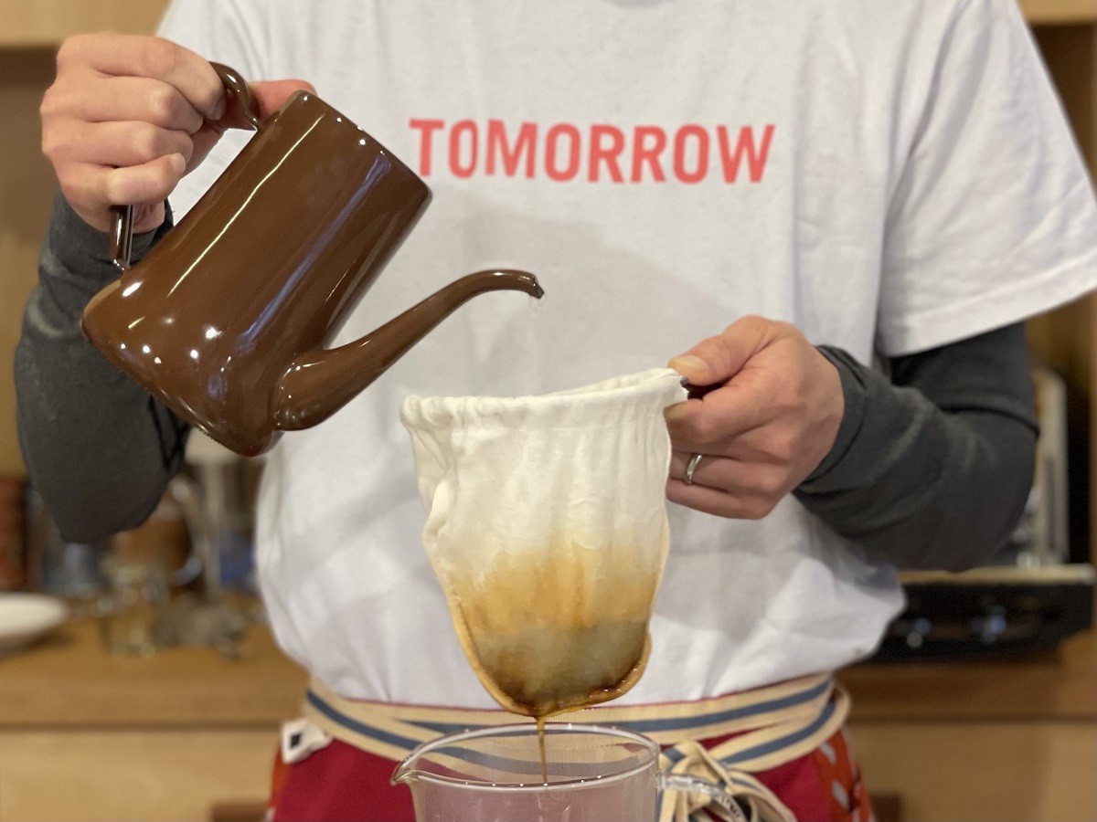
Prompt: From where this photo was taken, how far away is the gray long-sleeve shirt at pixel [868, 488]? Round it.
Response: I'd estimate 40 in.

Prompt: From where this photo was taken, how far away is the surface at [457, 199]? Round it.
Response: I'd estimate 42 in.

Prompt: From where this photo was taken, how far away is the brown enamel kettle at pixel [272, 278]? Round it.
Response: I'd estimate 34 in.

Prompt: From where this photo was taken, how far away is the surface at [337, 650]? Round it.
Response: I'd estimate 42 in.

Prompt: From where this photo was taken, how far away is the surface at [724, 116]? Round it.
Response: I'd estimate 42 in.

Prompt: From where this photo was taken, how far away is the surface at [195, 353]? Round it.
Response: I'd estimate 33 in.

